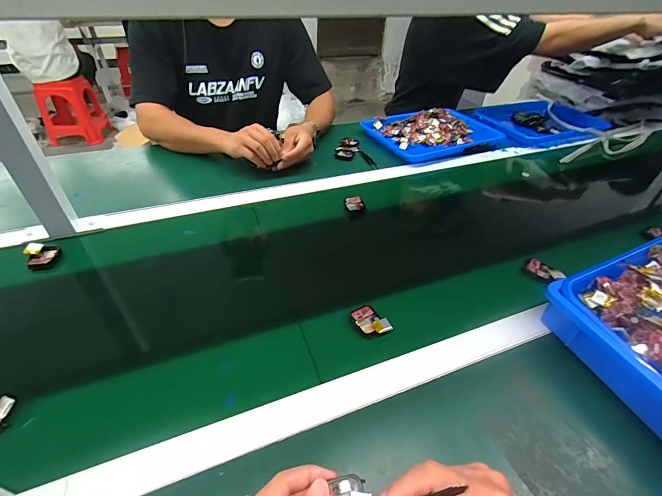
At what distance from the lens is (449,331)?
2.334 ft

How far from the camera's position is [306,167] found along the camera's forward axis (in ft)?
2.671

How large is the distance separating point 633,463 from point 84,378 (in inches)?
37.35

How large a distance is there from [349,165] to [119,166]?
511 mm

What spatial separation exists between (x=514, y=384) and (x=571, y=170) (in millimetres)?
1011

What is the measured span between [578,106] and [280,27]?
0.933 m

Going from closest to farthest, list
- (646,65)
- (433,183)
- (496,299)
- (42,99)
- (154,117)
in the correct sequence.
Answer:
(496,299) < (154,117) < (646,65) < (433,183) < (42,99)

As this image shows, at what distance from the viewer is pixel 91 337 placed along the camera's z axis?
0.765 metres

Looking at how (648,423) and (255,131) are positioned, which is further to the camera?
(255,131)

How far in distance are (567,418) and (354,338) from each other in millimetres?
257

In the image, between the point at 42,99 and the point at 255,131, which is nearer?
the point at 255,131

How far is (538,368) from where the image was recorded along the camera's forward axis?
17.13 inches

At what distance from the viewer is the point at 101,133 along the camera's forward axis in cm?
236.8

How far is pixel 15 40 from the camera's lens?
6.389 ft

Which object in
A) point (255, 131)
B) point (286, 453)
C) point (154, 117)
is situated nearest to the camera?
point (286, 453)

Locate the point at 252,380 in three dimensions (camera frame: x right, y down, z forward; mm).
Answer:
(-93, 157, 409)

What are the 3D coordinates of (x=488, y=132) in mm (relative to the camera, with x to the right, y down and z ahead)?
(433, -317, 946)

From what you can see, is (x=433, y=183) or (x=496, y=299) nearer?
(x=496, y=299)

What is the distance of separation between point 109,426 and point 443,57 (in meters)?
1.158

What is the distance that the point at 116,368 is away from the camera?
804 mm

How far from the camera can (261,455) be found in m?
0.344

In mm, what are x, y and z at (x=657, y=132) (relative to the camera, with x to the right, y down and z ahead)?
(1009, -358, 1063)

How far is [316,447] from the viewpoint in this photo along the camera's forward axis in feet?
1.164
